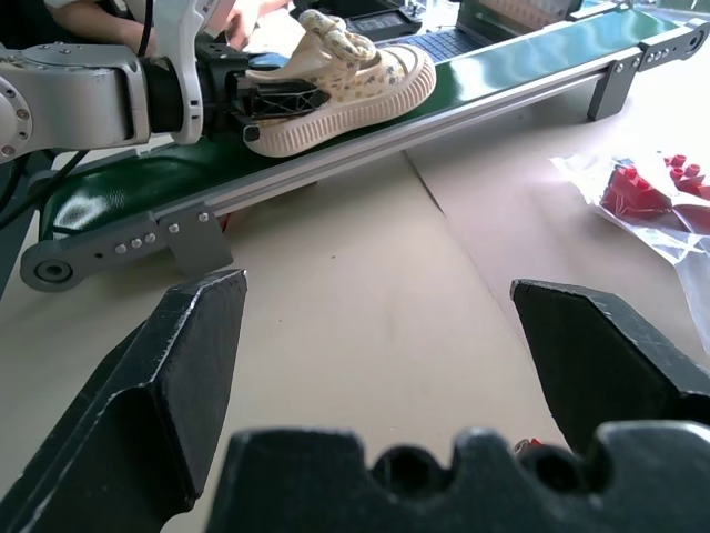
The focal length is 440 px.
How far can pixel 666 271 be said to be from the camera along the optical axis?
30.3cm

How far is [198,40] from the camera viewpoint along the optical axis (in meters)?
0.30

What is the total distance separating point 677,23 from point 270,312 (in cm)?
48.2

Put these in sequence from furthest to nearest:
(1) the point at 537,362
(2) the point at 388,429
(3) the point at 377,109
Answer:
(3) the point at 377,109, (2) the point at 388,429, (1) the point at 537,362

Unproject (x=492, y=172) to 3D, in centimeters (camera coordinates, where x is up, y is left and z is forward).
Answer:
(8.4, -12.6, 39.3)

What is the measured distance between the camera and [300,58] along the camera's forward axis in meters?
0.32

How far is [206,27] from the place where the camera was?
0.28 meters

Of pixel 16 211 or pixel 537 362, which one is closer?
pixel 537 362

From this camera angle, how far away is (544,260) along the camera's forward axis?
318mm

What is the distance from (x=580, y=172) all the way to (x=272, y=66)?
0.27m

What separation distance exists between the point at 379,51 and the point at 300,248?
6.57 inches

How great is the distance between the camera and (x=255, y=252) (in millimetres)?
360

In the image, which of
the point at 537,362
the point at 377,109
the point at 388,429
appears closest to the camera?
the point at 537,362

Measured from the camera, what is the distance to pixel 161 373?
58 millimetres

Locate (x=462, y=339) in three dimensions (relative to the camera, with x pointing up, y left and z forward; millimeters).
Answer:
(-47, -72, 286)

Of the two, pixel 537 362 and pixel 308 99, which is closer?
pixel 537 362

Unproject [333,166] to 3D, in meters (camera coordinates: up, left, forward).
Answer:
(0.082, 0.015, 0.359)

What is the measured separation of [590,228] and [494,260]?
8.2cm

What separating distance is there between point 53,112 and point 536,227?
13.17 inches

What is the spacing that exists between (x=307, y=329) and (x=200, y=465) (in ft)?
0.78

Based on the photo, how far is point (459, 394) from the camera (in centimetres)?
25.9

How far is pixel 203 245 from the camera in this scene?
33.6 cm
